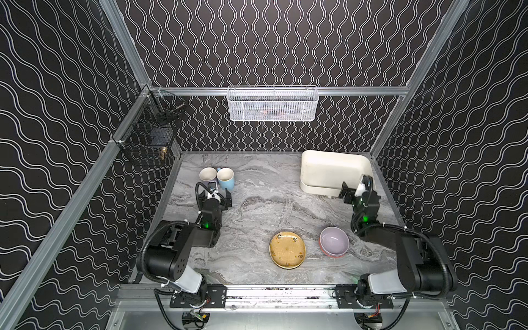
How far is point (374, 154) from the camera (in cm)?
124.2
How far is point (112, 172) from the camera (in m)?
0.735
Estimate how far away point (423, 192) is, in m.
0.859
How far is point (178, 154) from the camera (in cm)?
124.1
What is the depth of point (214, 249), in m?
0.871
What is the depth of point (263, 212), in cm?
97.8
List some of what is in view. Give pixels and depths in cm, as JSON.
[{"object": "red patterned bowl", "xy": [325, 252], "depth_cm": 80.3}, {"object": "lavender bowl", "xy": [334, 241], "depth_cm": 85.7}, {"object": "aluminium frame corner post", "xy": [137, 62], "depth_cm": 83.6}, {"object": "yellow round plate", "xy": [287, 250], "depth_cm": 84.7}]
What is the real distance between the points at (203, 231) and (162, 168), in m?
0.624
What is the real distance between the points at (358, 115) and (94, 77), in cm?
111.3
